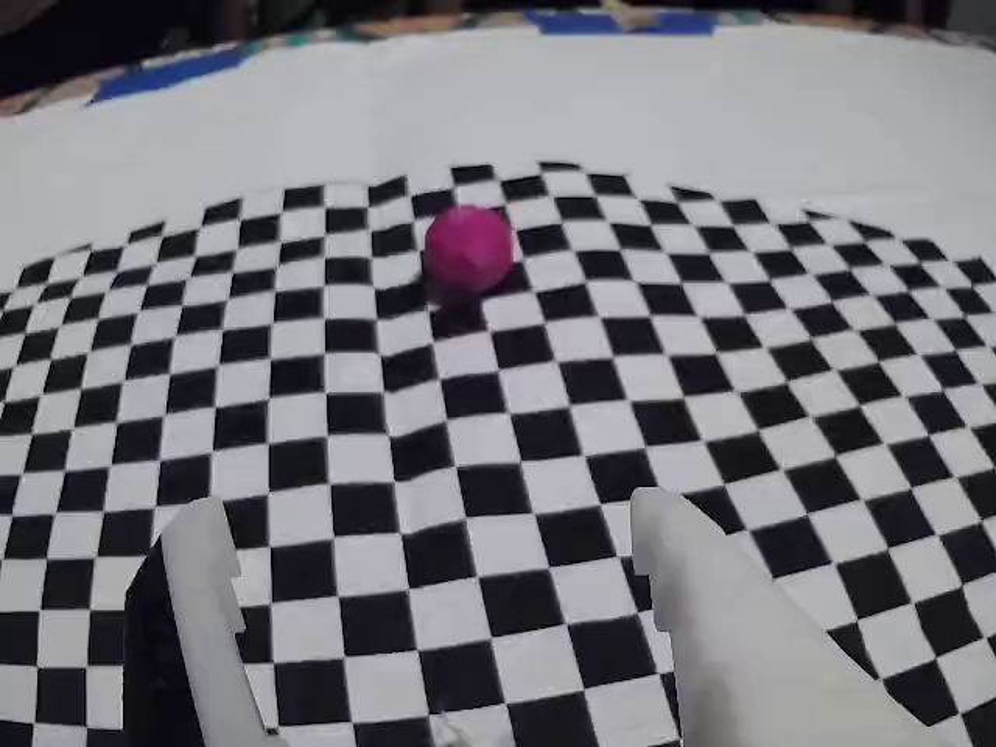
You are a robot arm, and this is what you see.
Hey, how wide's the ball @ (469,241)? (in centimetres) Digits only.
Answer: 3.1
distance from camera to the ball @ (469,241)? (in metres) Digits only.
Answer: 0.299
